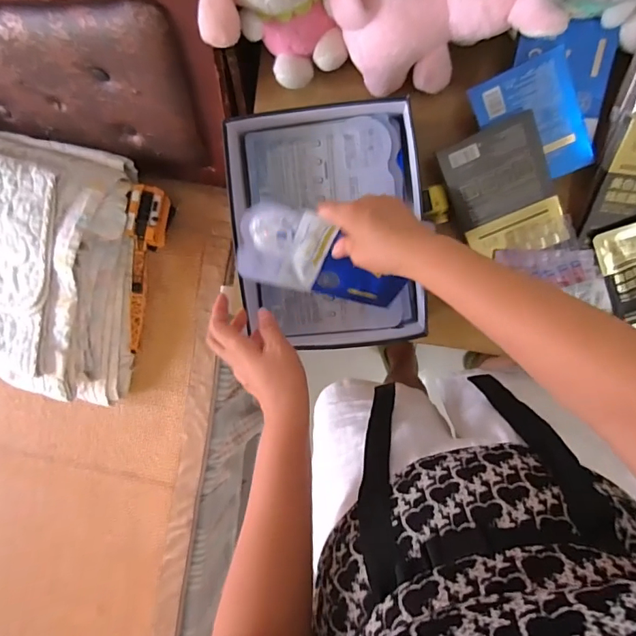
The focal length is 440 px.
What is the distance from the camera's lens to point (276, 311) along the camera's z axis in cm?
61.9

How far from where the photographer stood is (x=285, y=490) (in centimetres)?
41.3

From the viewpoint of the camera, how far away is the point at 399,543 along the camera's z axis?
375 mm

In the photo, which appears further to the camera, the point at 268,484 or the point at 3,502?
the point at 3,502

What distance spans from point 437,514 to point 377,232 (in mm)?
246

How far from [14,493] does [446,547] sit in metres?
0.92

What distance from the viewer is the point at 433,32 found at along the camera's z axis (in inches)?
19.28

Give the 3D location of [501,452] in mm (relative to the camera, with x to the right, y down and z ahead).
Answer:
(168, 122, 407)

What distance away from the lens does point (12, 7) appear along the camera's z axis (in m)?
0.52

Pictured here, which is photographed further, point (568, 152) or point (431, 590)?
point (568, 152)

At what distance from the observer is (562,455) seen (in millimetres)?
399

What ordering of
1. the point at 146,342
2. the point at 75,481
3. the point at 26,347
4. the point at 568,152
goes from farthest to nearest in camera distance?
1. the point at 75,481
2. the point at 146,342
3. the point at 26,347
4. the point at 568,152

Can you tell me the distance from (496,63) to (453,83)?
5.8 centimetres

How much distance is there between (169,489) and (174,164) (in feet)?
1.94

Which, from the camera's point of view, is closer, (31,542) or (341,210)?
(341,210)

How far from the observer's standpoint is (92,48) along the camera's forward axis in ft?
1.76

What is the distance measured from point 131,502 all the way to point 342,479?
0.59m

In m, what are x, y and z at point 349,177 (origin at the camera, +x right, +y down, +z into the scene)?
(0.042, -0.185, 0.562)

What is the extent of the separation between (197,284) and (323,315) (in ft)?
0.94

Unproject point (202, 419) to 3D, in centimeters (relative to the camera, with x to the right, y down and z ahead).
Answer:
(-21.2, 18.5, 83.2)

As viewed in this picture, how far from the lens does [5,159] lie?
2.173 feet

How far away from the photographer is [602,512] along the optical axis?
356 mm

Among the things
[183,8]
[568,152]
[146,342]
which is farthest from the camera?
[146,342]
